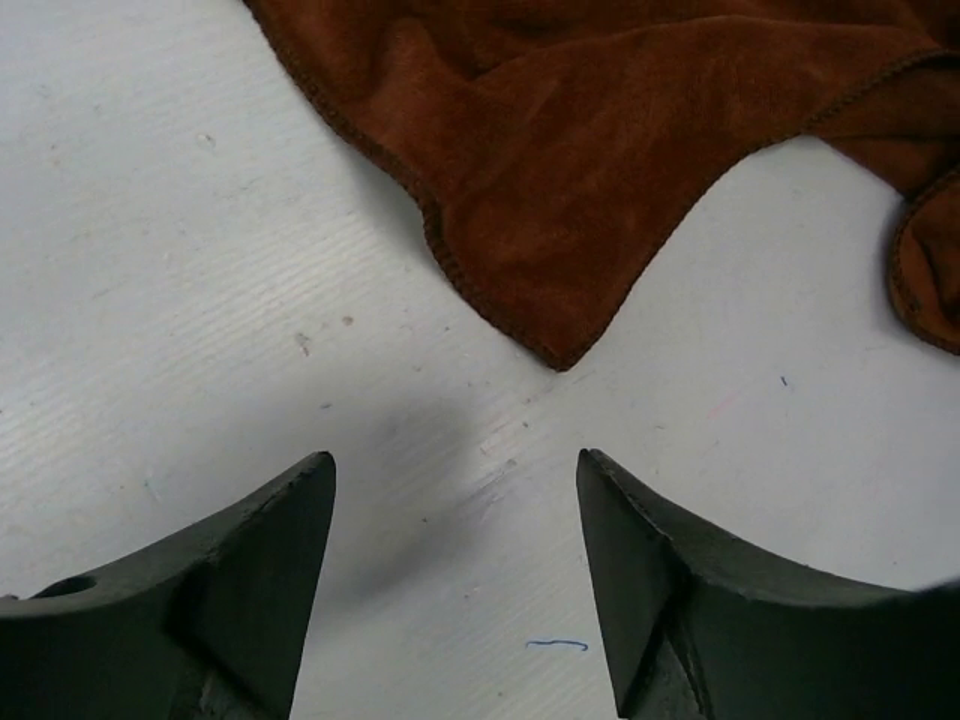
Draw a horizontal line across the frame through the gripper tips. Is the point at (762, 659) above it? No.
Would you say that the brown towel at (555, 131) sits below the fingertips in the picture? No.
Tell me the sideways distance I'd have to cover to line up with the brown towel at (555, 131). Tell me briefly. 0.030 m right to line up with the brown towel.
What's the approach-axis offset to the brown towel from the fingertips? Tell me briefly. Around 0.103 m forward.
